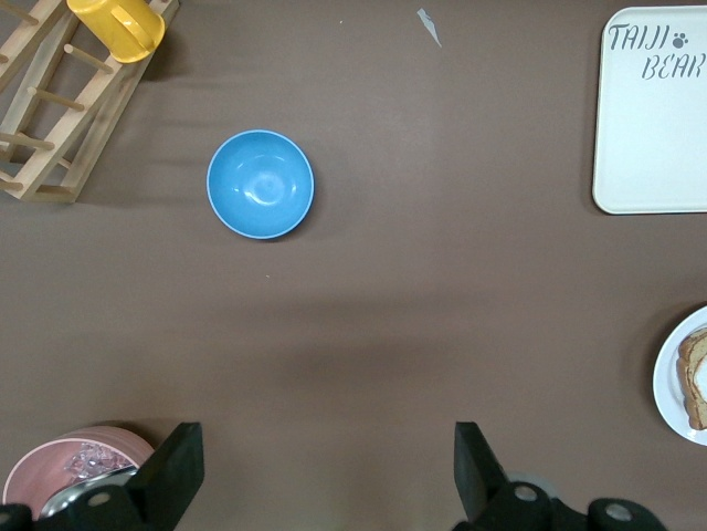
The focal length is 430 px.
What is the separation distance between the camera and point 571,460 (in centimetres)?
65.6

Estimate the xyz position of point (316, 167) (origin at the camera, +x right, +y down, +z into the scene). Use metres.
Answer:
(-0.055, -0.140, 0.582)

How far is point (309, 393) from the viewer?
2.074 feet

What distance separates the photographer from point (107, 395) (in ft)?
2.063

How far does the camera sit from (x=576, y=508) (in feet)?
2.188

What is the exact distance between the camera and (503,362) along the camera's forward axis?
2.065ft

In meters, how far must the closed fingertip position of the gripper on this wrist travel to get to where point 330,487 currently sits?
0.564

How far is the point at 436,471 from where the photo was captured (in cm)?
65.5

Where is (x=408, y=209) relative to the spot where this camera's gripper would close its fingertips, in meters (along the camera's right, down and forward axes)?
(0.081, -0.146, 0.429)

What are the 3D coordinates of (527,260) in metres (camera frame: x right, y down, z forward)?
(0.242, -0.014, 0.607)

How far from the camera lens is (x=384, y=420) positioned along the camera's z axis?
64.1 cm

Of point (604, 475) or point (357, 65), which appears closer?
point (357, 65)

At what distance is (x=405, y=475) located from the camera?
0.655 meters

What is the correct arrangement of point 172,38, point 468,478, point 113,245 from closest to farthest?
point 468,478 < point 172,38 < point 113,245

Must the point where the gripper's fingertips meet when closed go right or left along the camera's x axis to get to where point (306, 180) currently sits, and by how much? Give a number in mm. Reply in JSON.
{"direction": "left", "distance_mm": 55}

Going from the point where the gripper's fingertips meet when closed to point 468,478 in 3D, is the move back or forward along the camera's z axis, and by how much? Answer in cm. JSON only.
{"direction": "back", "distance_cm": 3.5}

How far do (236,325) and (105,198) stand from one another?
0.251 m

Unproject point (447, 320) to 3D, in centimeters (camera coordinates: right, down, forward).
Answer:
(13.1, 7.2, 61.8)

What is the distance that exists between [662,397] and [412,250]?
0.422 metres

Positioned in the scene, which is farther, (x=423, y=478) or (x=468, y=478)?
(x=423, y=478)

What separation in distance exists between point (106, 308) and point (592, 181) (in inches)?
27.90

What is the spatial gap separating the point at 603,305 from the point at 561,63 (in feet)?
1.124

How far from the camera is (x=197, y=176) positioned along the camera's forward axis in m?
0.581

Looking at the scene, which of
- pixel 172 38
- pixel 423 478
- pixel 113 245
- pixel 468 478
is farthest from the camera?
pixel 423 478

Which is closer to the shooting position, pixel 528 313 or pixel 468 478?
pixel 468 478

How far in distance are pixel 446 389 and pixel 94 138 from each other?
0.597 metres

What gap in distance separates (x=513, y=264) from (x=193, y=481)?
54.7cm
